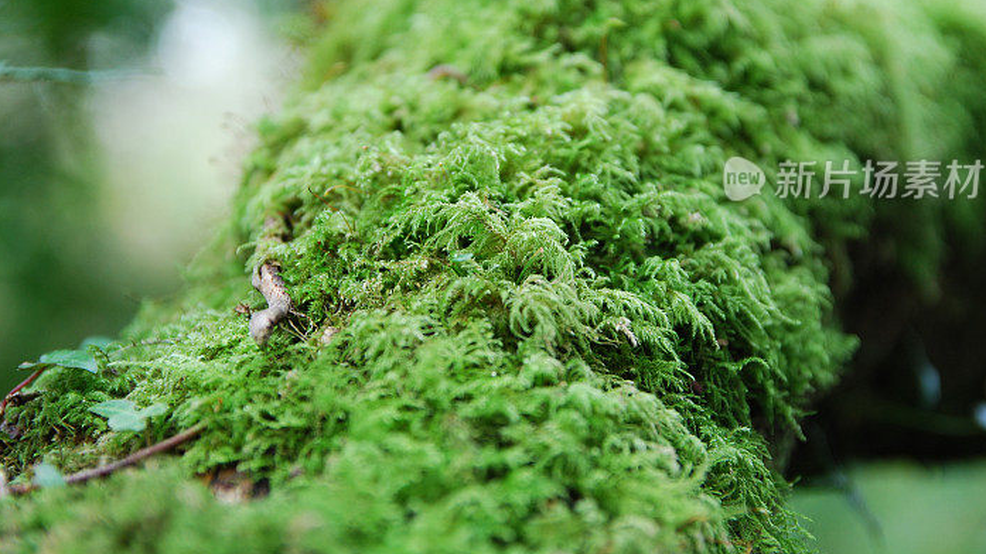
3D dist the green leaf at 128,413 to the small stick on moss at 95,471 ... 2 centimetres
